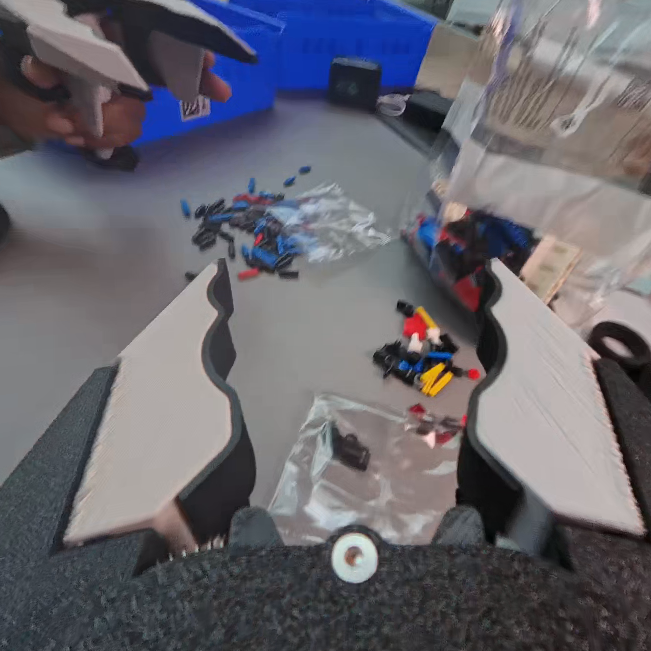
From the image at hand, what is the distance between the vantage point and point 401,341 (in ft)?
0.945

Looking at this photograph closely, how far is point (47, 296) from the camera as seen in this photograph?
0.298 meters

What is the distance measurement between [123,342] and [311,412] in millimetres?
131

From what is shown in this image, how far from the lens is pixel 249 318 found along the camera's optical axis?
0.298 metres

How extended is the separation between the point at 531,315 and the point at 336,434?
16.0 centimetres

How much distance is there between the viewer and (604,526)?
58 mm

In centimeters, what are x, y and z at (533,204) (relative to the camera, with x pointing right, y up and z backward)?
(12.7, 7.4, -23.1)

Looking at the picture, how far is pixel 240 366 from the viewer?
27.0cm

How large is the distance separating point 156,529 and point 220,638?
2.1cm

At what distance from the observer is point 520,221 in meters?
0.242

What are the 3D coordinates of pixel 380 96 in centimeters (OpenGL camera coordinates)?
(9.3, 38.3, -63.8)

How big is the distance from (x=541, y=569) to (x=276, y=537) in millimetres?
36

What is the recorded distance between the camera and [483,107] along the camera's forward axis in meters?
0.209

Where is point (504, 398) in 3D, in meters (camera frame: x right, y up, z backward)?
(0.035, -0.014, -0.078)

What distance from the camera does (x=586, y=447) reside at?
0.068 meters

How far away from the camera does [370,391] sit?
26.3 centimetres
